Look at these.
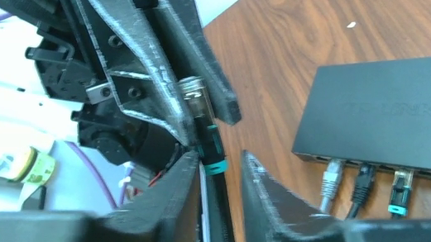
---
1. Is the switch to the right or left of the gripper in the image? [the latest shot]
Right
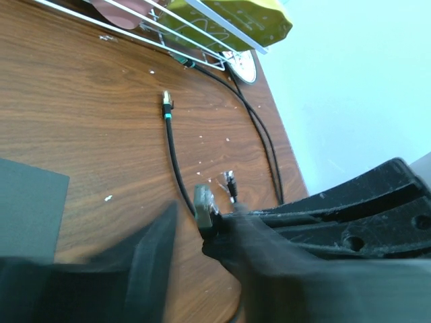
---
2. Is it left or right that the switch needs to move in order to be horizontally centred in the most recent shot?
Right
